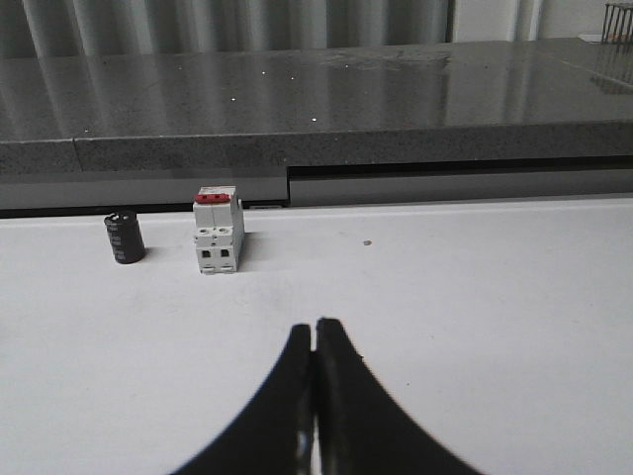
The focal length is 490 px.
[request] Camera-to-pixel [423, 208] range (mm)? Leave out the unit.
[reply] 573
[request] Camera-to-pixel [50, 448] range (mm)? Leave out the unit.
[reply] 304
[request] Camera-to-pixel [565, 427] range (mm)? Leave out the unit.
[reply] 301
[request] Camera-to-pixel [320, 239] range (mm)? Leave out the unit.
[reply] 518
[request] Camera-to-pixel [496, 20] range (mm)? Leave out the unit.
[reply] 1024
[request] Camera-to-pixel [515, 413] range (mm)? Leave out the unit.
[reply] 313
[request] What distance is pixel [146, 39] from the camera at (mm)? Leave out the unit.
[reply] 1022
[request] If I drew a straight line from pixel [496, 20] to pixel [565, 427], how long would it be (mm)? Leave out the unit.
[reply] 937
